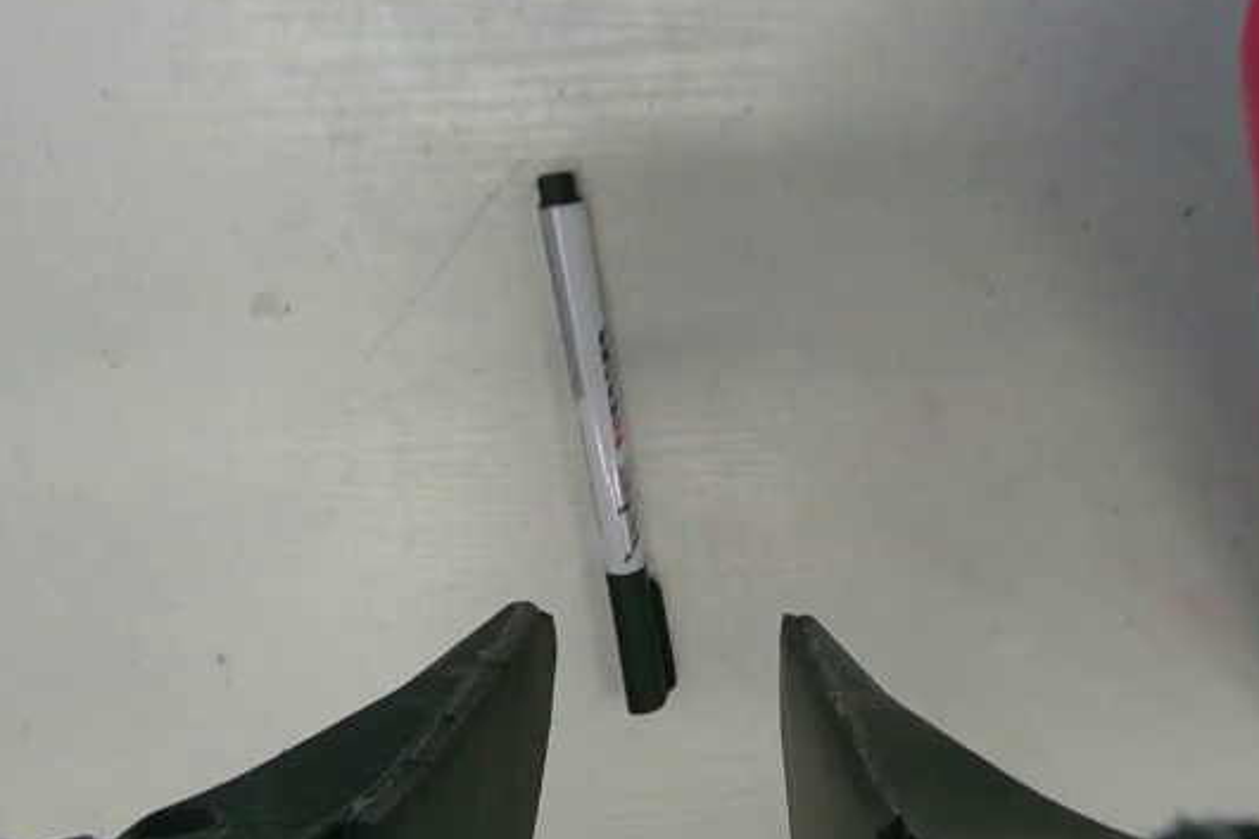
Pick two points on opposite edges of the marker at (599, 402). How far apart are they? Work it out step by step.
True size ≈ 14.2 cm
Edge pixels: (559, 174), (655, 710)
Apparent size = √((655 - 559)² + (710 - 174)²) = 545 px
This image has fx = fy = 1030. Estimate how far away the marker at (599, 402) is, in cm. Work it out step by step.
Depth = focal length × true size / apparent size = 1030 × 14.2 / 545 = 26.8 cm
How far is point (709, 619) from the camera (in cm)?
28.7
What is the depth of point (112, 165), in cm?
23.9
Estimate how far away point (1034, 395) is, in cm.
27.0
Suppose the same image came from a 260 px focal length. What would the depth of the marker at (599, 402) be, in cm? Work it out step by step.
Depth = focal length × true size / apparent size = 260 × 14.2 / 545 = 6.8 cm
